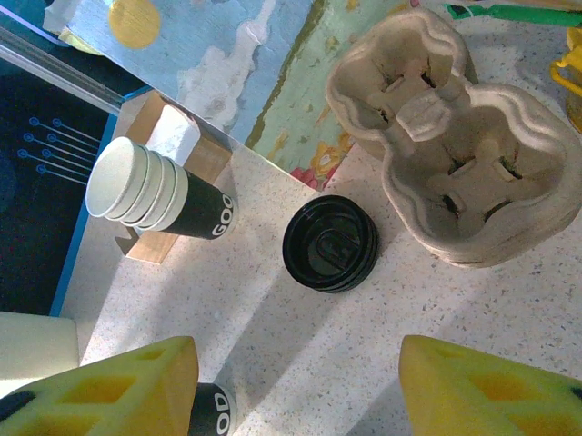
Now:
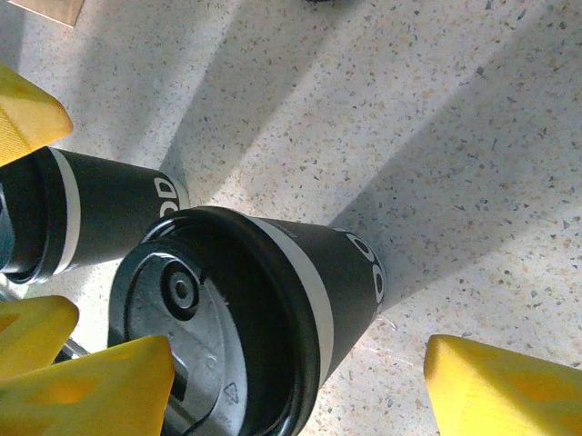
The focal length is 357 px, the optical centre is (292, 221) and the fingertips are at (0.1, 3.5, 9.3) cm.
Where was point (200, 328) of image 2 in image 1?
out of view
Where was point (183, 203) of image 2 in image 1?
[232, 412]
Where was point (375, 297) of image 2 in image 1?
out of view
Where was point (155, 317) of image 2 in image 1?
out of view
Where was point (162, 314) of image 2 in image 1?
out of view
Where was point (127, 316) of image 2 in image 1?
out of view
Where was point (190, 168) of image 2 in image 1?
[239, 383]
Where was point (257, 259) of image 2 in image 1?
out of view
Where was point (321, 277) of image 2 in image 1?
out of view
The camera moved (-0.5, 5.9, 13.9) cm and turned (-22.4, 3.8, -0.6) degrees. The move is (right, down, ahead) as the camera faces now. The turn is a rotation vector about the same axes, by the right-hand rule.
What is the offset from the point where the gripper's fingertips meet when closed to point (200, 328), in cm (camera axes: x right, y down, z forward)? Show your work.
In image 1: out of view, so can't triangulate
Depth ≈ 10.5 cm
Right of the camera = (x − centre x) × depth / focal length = (200 − 292) × 10.5 / 357 = -2.7 cm
Down from the camera = (y − centre y) × depth / focal length = (328 − 221) × 10.5 / 357 = 3.1 cm
From the fingertips = (right, down, depth) − fingertips = (-2.7, 3.1, 10.5) − (0.1, 3.5, 9.3) = (-2.8, -0.4, 1.2) cm
Between the fingers? maybe
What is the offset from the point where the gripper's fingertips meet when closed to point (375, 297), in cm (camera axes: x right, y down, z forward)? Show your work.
In image 1: out of view, so can't triangulate
Depth ≈ 17.3 cm
Right of the camera = (x − centre x) × depth / focal length = (375 − 292) × 17.3 / 357 = 4.0 cm
Down from the camera = (y − centre y) × depth / focal length = (297 − 221) × 17.3 / 357 = 3.7 cm
From the fingertips = (right, down, depth) − fingertips = (4.0, 3.7, 17.3) − (0.1, 3.5, 9.3) = (3.9, 0.2, 8.0) cm
Between the fingers? no
